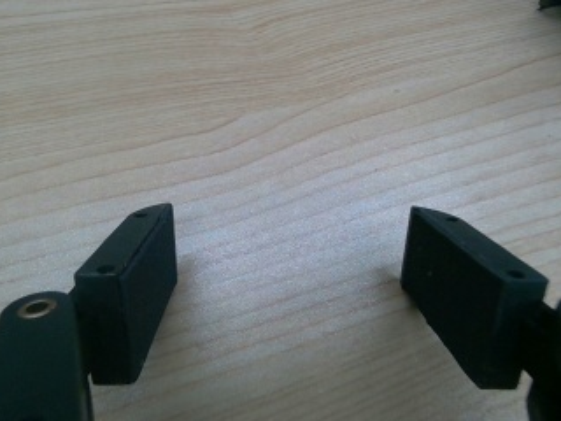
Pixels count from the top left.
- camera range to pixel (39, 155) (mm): 123
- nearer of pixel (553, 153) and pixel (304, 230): pixel (304, 230)
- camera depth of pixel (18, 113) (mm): 131
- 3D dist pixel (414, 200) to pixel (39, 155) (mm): 126
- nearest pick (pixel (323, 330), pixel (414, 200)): pixel (323, 330)
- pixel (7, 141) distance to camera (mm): 124
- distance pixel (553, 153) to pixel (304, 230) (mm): 95
